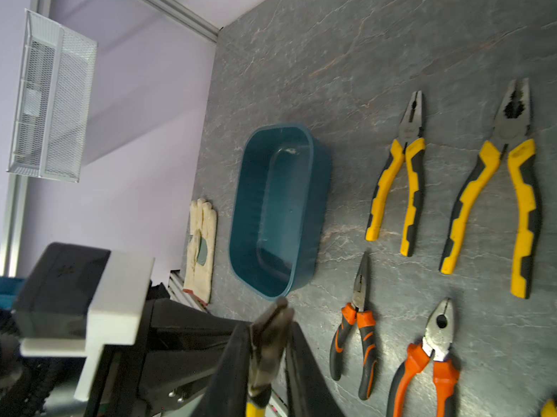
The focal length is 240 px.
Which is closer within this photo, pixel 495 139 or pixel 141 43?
pixel 495 139

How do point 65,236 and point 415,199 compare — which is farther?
point 65,236

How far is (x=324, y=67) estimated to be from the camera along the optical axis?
1.286 ft

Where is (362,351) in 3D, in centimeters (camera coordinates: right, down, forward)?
(10.6, 17.0, 31.6)

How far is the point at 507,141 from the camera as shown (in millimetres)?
225

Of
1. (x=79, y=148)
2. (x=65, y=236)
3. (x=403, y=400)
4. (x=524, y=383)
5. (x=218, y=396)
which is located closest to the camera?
(x=218, y=396)

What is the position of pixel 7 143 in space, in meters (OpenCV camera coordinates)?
(-0.584, -0.131, 0.474)

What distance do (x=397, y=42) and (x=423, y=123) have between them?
0.116m

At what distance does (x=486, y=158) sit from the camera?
0.762 feet

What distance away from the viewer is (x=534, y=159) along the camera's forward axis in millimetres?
222

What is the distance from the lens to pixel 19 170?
41.2 centimetres

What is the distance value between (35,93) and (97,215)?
28.8cm

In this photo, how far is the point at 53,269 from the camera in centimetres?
9.4

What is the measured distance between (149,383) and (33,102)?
59.4 centimetres

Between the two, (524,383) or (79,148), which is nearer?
(524,383)

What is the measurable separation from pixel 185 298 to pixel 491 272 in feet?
2.229

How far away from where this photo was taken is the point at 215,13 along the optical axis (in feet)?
2.040

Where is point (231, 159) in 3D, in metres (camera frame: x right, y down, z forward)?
(-0.116, -0.112, 0.574)

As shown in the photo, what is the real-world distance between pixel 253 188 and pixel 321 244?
0.156 meters

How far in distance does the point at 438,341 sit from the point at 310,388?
0.248 meters

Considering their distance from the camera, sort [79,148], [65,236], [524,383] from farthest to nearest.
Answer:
[65,236], [79,148], [524,383]

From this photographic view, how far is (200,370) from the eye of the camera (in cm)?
15.2

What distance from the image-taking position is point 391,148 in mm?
293
